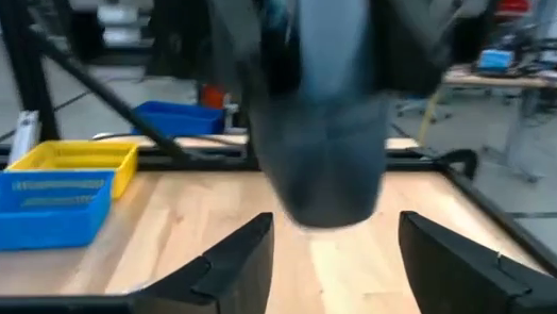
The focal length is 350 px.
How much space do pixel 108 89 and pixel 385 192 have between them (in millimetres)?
499

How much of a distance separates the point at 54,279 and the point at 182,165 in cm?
28.6

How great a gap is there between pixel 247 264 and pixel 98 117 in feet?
11.197

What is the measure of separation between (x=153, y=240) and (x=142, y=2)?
378 millimetres

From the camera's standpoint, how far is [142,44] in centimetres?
15.3

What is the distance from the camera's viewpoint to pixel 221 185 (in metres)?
0.600

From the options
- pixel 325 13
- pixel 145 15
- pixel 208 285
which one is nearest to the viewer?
pixel 208 285

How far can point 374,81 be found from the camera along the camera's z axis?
0.296 feet

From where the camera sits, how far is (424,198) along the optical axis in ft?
1.895

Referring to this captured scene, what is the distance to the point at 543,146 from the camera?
3.194m

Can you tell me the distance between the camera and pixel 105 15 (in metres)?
0.141

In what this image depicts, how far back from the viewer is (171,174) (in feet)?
2.069

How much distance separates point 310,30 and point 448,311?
0.240 ft

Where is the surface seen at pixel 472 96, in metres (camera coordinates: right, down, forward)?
(2.882, -0.899, 4.922)

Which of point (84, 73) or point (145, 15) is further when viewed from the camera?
point (84, 73)

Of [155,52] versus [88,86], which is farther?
[88,86]

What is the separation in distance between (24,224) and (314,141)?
445 mm

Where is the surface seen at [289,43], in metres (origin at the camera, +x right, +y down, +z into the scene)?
(0.003, -0.028, 0.086)

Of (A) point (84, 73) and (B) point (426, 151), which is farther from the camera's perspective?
(B) point (426, 151)

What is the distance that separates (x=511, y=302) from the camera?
0.053m

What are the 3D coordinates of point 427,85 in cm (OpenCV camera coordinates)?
(3.5, -1.7, 8.0)

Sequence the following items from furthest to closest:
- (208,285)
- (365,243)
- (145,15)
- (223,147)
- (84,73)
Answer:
(223,147) → (84,73) → (365,243) → (145,15) → (208,285)

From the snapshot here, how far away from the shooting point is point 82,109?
3.319 meters
